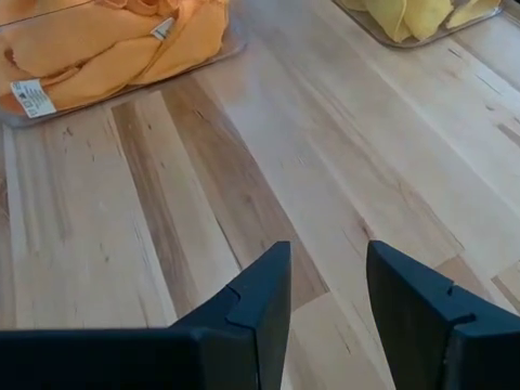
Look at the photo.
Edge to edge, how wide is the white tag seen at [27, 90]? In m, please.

0.021

